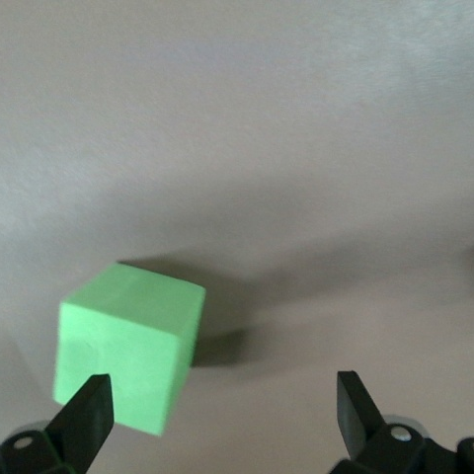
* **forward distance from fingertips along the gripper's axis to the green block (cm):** 1.5
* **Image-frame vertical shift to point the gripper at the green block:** up
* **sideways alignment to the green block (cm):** left: 4.6
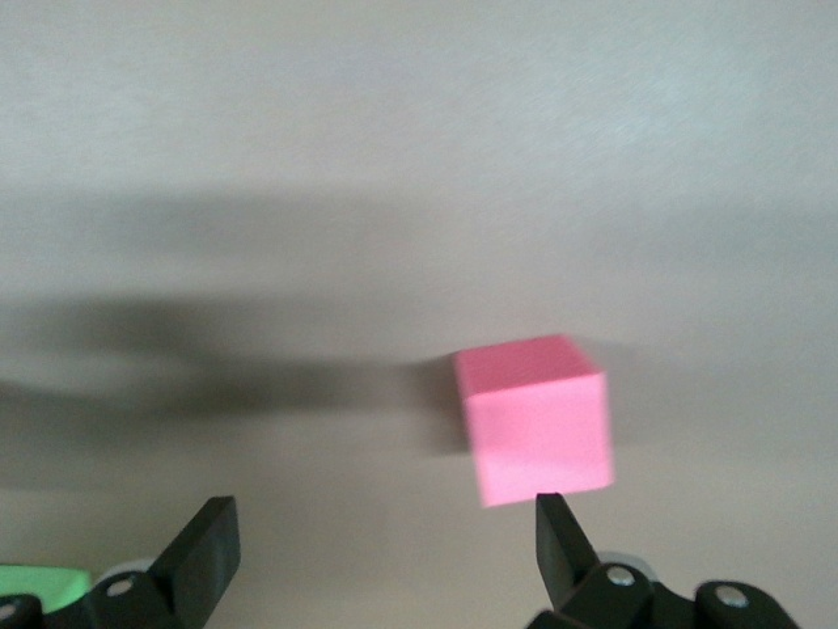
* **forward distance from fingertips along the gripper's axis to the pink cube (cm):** 6.5
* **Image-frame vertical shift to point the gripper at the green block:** down
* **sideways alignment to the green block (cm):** left: 20.8
